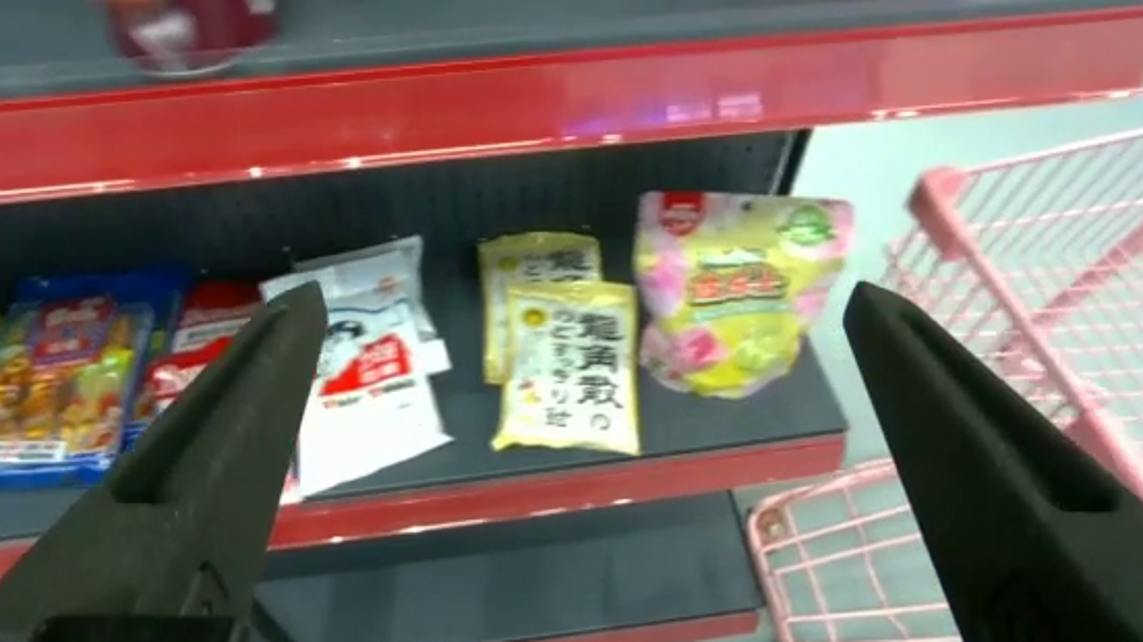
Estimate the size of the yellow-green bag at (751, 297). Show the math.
Physical size ~ 15.8 cm
Edge pixels: (640, 291), (822, 301)
Size in pixels = sqrt((822 - 640)**2 + (301 - 291)**2) = 182 px
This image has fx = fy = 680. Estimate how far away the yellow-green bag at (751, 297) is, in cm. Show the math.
Distance = focal length * physical size / size in pixels = 680 * 15.8 / 182 = 59.0 cm
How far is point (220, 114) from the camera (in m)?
0.283
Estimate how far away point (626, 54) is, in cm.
29.7
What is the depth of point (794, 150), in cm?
74.5
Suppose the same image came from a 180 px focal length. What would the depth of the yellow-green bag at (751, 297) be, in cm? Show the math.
Distance = focal length * physical size / size in pixels = 180 * 15.8 / 182 = 15.6 cm
